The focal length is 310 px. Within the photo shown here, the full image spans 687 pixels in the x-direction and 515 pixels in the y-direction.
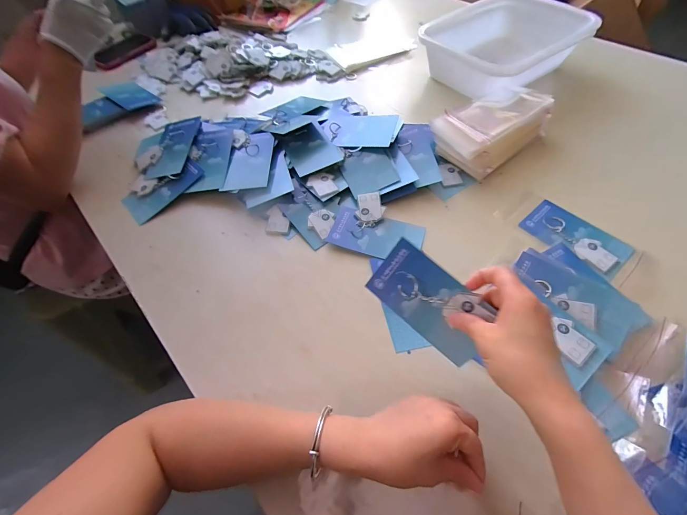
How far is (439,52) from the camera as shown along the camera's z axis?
2.105ft

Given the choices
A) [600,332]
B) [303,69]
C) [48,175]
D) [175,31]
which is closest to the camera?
[600,332]

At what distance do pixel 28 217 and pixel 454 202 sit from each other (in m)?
0.799

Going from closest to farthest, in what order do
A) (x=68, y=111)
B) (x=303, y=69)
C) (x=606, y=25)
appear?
(x=68, y=111)
(x=303, y=69)
(x=606, y=25)

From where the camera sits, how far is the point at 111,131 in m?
0.646

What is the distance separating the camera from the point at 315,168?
20.87 inches

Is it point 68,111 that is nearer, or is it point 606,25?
point 68,111

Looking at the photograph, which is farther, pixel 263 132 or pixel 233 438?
pixel 263 132

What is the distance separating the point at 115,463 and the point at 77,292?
0.596 meters

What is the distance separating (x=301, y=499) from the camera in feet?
0.954

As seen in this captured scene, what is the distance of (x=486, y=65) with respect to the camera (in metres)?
0.594

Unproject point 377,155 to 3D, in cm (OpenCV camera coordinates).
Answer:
(5.8, -17.5, 53.4)

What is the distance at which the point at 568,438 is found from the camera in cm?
20.7

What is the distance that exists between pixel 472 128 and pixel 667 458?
1.528ft

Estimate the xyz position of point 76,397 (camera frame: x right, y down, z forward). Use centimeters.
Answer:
(-88.3, 46.4, 102.4)

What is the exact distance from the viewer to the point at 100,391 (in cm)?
105.8

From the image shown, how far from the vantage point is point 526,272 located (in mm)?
405

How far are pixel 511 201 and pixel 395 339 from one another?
312 millimetres

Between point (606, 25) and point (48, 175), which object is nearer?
point (48, 175)

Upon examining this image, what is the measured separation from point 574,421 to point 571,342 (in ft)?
0.560

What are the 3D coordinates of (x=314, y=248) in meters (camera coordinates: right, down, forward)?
(-0.043, -0.014, 0.463)

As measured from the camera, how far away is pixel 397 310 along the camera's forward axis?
1.166 feet

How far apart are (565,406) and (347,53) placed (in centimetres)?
146.5
